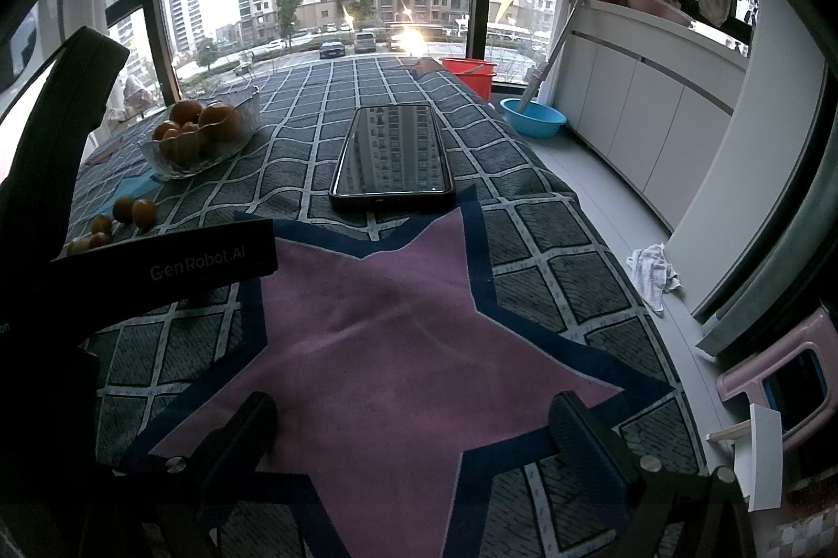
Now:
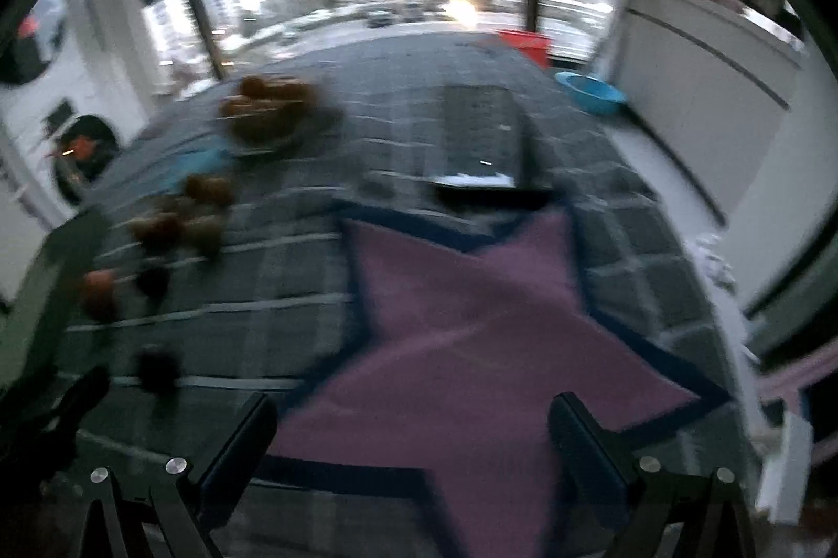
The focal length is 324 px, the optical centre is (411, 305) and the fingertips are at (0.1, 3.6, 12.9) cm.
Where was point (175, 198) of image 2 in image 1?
[108, 220]
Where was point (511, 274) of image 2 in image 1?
[402, 275]
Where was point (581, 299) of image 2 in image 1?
[480, 297]
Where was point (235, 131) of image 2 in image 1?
[163, 155]
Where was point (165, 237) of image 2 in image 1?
[94, 255]
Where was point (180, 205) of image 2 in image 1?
[112, 227]
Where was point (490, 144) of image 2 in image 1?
[400, 156]
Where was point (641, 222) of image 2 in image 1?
[551, 219]
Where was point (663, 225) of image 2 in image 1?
[576, 219]
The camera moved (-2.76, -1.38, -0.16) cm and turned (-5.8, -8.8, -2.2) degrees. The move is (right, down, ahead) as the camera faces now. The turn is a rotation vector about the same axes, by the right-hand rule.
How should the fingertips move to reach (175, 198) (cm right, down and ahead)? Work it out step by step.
In image 1: (108, 220)
Lens distortion: too large to triangulate
Depth by eye ≈ 20.9 cm
Right of the camera ≈ -19.9 cm
Down from the camera ≈ -9.0 cm
From the fingertips = (right, down, depth) - fingertips = (-19.9, -9.0, 20.9) - (0.1, 3.6, 12.9) = (-20.0, -12.6, 8.0) cm
Would closing now pinch that exact spot? no
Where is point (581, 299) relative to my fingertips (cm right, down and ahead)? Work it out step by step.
In image 1: (480, 297)
Lens distortion: too large to triangulate
Depth by eye ≈ 13.8 cm
Right of the camera ≈ 8.1 cm
Down from the camera ≈ -0.2 cm
From the fingertips = (right, down, depth) - fingertips = (8.1, -0.2, 13.8) - (0.1, 3.6, 12.9) = (8.0, -3.8, 0.9) cm
Would closing now pinch that exact spot? no
